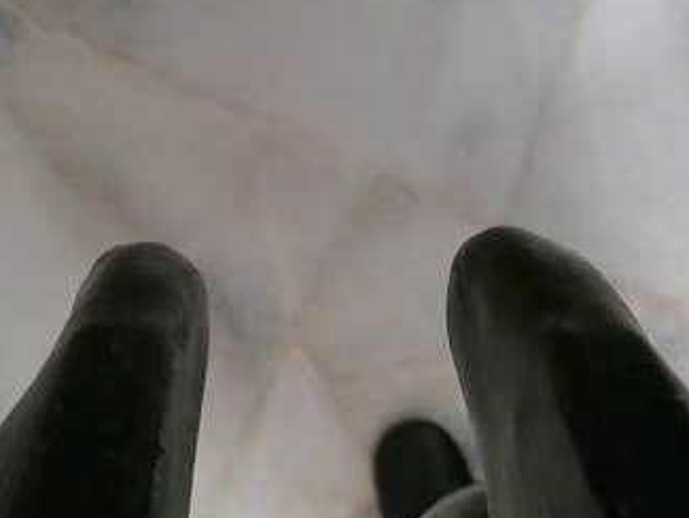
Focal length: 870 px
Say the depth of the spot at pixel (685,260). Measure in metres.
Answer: about 0.667 metres
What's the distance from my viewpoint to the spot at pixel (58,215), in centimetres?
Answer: about 67.1 centimetres
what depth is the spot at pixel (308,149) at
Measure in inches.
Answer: about 26.5 inches
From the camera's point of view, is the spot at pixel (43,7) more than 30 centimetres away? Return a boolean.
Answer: true
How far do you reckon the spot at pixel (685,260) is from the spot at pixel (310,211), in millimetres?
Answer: about 276 millimetres
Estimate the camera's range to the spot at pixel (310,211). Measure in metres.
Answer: about 0.670 metres
